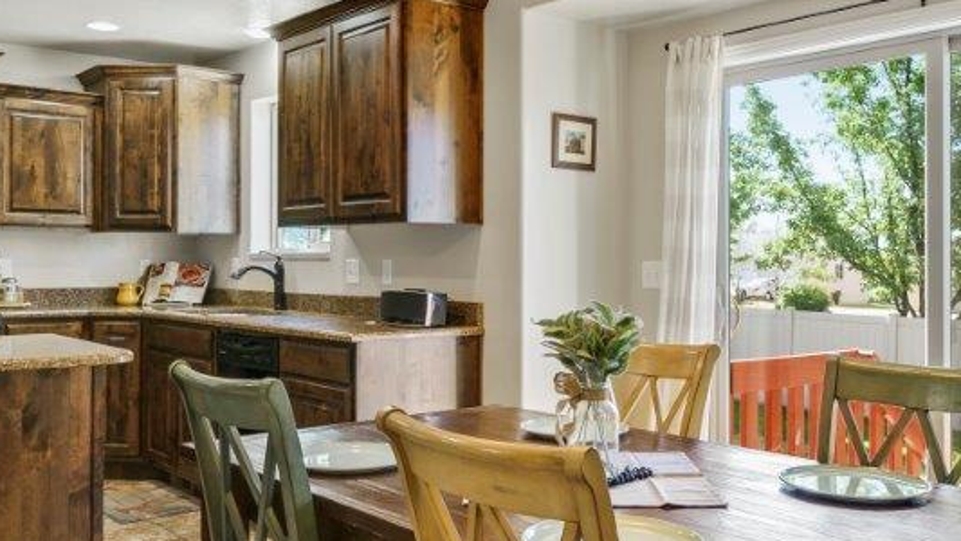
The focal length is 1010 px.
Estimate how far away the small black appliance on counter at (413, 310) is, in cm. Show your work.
Opposite edges: (378, 304), (449, 309)
Physical span ≈ 31.0 cm
Span in pixels = √((449 − 378)² + (309 − 304)²) = 71 px
Distance = focal length × physical span ÷ span in pixels = 1010 × 31.0 ÷ 71 = 441.0 cm
